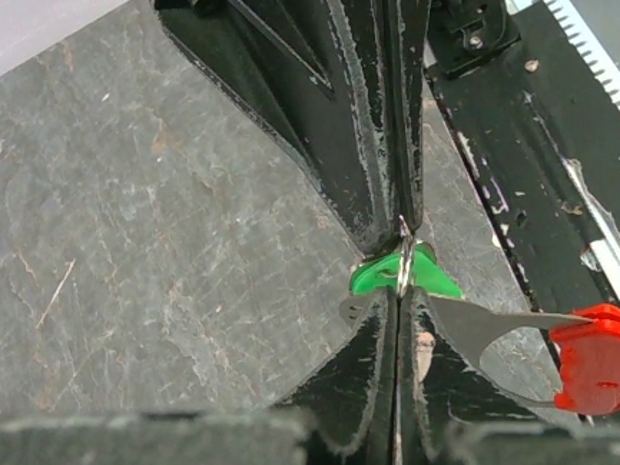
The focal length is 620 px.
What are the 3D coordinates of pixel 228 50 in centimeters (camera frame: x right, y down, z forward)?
(-1.9, -4.4, 15.5)

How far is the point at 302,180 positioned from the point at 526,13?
0.23m

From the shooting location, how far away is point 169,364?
1.676ft

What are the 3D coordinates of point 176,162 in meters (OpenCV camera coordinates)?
(-0.123, -0.067, 0.615)

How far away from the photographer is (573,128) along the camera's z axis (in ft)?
1.39

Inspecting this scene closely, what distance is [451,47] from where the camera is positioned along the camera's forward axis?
19.76 inches

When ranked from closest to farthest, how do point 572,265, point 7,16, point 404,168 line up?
point 404,168 → point 572,265 → point 7,16

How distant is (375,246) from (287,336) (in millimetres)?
338

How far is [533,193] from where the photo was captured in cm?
41.9

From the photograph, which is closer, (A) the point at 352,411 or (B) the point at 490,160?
(A) the point at 352,411

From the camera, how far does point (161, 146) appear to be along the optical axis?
0.64m

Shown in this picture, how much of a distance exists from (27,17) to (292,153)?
81.1 centimetres

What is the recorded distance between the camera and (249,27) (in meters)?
0.15

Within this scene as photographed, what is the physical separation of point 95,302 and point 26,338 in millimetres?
77

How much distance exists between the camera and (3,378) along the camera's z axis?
1.951 ft

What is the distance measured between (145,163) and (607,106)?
0.43m

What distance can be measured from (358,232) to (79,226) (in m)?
0.55

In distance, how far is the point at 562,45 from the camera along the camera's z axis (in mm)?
456

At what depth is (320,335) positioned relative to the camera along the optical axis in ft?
1.49

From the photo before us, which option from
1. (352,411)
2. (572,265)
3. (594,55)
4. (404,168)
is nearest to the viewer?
(352,411)

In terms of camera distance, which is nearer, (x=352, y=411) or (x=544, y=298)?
(x=352, y=411)

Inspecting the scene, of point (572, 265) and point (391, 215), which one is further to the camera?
point (572, 265)

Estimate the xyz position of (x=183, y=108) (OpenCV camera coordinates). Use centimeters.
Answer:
(-12.3, -12.6, 64.8)
